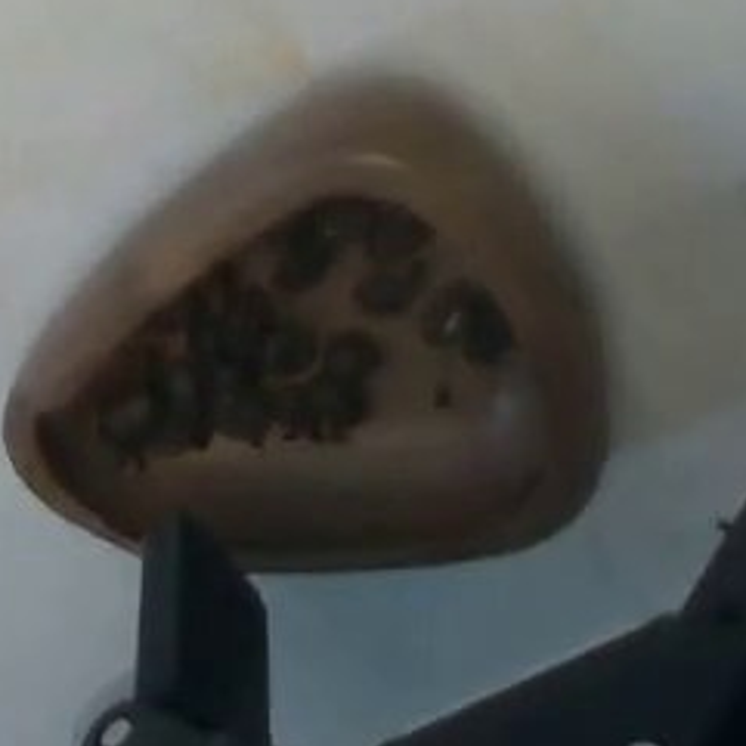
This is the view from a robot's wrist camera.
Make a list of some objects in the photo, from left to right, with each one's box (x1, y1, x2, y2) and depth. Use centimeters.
brown ceramic bowl: [6, 77, 607, 570]; 29.3 cm
coffee bean: [99, 390, 161, 464]; 30.7 cm
coffee bean: [155, 362, 214, 452]; 30.4 cm
coffee bean: [173, 263, 238, 337]; 29.4 cm
coffee bean: [217, 390, 272, 449]; 30.6 cm
coffee bean: [220, 285, 275, 356]; 29.5 cm
coffee bean: [263, 322, 319, 384]; 29.6 cm
coffee bean: [272, 207, 340, 294]; 28.3 cm
coffee bean: [275, 390, 319, 443]; 30.3 cm
coffee bean: [313, 198, 378, 251]; 27.9 cm
coffee bean: [313, 378, 371, 443]; 30.1 cm
coffee bean: [322, 331, 384, 387]; 29.2 cm
coffee bean: [353, 257, 430, 316]; 28.5 cm
coffee bean: [365, 204, 433, 266]; 28.0 cm
coffee bean: [421, 282, 514, 368]; 28.5 cm

